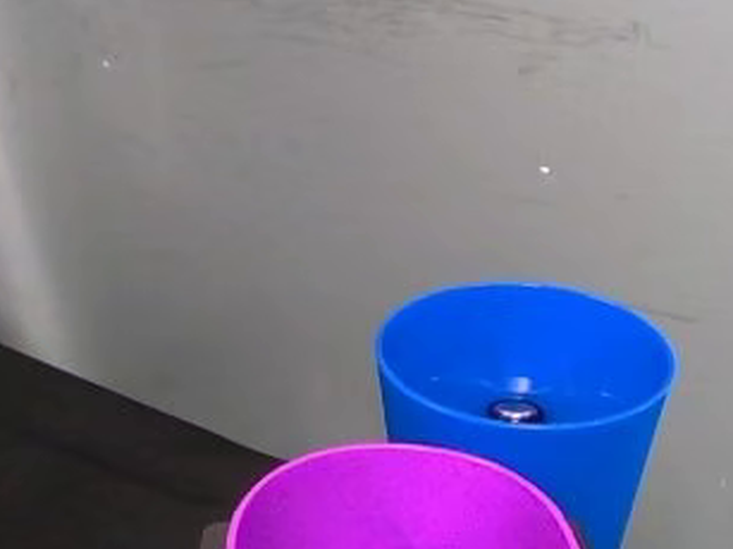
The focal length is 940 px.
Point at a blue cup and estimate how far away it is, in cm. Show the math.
Position in the image: (543, 380)
Endpoints: (407, 306), (645, 461)
Span in pixels = sqrt((645 - 407)**2 + (461 - 306)**2) = 284 px
Real span ~ 6.3 cm
Depth = focal length * real span / span in pixels = 940 * 6.3 / 284 = 20.9 cm
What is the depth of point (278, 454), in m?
0.943
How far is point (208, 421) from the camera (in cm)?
98.1
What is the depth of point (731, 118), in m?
0.555
